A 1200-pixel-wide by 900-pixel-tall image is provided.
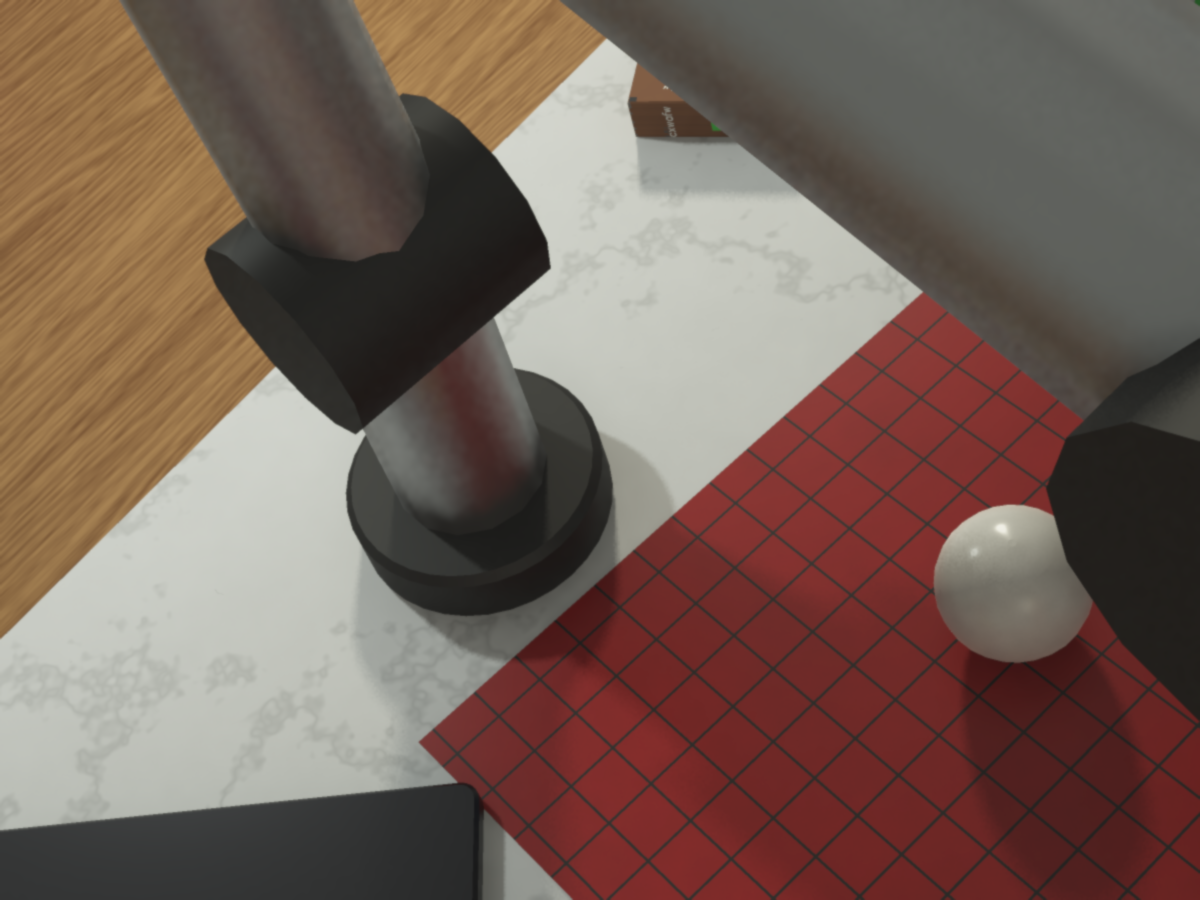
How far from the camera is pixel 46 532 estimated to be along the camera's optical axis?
2.02 metres

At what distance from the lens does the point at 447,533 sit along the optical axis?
898mm

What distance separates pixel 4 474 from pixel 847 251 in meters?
1.35

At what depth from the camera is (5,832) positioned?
2.882 ft

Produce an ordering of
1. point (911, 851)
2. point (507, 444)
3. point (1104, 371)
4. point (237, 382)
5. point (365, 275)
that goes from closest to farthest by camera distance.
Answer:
point (1104, 371)
point (365, 275)
point (911, 851)
point (507, 444)
point (237, 382)

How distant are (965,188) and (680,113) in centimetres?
71.1

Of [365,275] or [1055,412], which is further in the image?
[1055,412]

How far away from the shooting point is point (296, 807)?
2.810 ft

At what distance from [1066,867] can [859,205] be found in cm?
49.3

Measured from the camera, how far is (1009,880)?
0.79 meters

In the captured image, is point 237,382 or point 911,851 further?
point 237,382

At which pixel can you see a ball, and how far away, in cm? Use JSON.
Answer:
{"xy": [1009, 585], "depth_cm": 79.2}

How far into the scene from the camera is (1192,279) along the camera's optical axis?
0.33 m

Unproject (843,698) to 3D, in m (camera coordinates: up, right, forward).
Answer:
(-0.111, 0.109, 0.848)

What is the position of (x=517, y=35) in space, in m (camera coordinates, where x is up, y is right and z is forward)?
(0.505, -0.101, 2.319)

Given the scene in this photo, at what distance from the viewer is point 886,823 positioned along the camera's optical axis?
31.94 inches

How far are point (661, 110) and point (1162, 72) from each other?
721 mm

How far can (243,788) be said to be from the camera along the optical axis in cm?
88.2
